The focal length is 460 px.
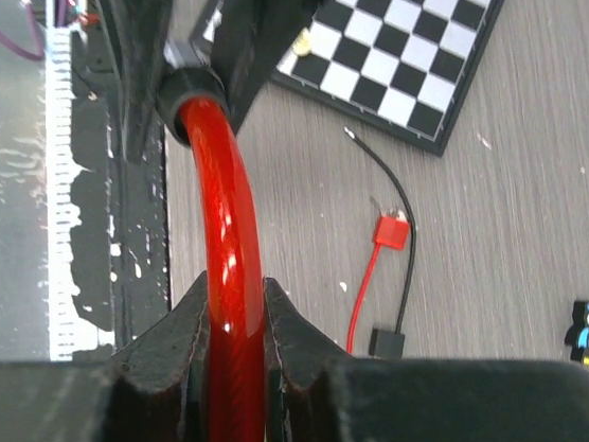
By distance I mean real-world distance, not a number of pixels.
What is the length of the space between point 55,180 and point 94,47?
160mm

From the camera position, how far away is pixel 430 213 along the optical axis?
0.544m

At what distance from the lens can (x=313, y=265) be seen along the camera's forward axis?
517 millimetres

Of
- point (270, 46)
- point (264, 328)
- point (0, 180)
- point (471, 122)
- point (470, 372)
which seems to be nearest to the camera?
point (470, 372)

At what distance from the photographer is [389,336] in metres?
0.503

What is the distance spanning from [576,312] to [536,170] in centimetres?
16.9

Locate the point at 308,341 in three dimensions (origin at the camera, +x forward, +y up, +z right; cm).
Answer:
(8.7, -2.3, 0.3)

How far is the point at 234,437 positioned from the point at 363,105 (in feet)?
1.569

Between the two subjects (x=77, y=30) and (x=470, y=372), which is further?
(x=77, y=30)

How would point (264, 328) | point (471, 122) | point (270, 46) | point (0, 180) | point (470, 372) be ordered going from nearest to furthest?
point (470, 372)
point (264, 328)
point (270, 46)
point (0, 180)
point (471, 122)

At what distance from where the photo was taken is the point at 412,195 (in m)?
0.544

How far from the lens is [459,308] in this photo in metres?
0.535

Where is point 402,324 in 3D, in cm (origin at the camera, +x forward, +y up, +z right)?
(52.3, -11.6, 11.8)

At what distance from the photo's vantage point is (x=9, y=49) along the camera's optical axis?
0.495 meters

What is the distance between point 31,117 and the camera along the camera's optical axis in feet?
1.606

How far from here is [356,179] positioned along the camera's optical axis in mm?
536

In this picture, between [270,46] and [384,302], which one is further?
[384,302]

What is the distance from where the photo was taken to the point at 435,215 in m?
0.545

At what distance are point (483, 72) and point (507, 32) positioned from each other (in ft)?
0.206

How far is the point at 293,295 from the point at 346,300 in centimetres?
6.0

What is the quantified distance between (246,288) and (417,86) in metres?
0.496

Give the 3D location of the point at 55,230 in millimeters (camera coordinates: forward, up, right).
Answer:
(478, -10, -262)

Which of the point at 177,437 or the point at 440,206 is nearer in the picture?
the point at 177,437
